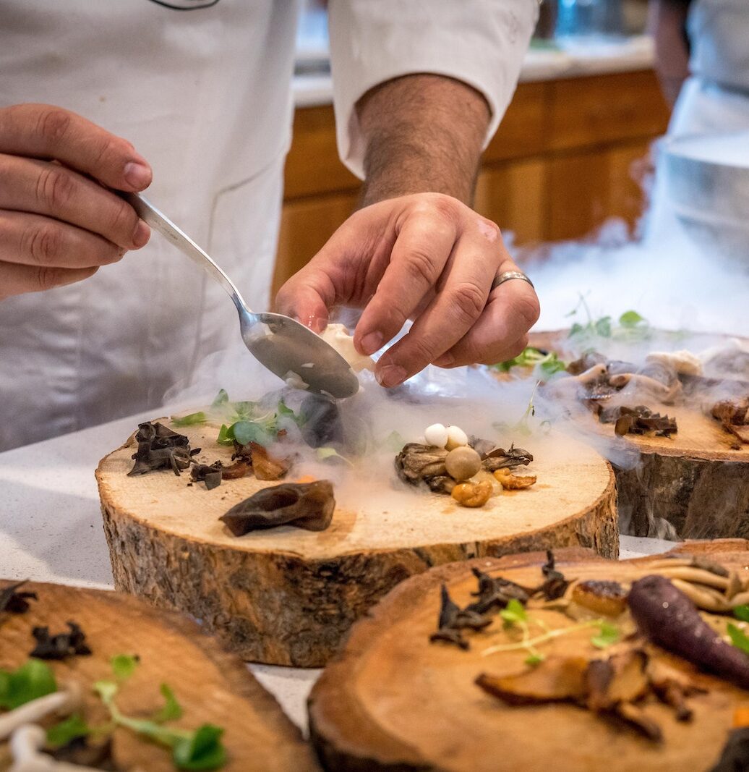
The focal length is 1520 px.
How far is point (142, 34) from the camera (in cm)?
109.3
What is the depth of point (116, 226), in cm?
87.3
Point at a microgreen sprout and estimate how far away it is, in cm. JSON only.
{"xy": [549, 634], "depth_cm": 72.6}
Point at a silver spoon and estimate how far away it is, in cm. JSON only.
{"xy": [264, 327], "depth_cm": 93.5}
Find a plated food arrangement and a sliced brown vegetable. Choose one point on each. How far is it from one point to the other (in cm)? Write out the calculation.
Plated food arrangement: pixel (327, 516), depth ≈ 82.6 cm
Sliced brown vegetable: pixel (284, 508), depth ≈ 81.9 cm
Offset in the image plane ≈ 2.4 cm
Depth offset = 82.6 - 81.9 = 0.7 cm
Straight-line distance = √(offset in the image plane² + depth offset²) = √(2.4² + 0.7²) = 2.5 cm
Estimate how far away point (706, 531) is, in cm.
96.5
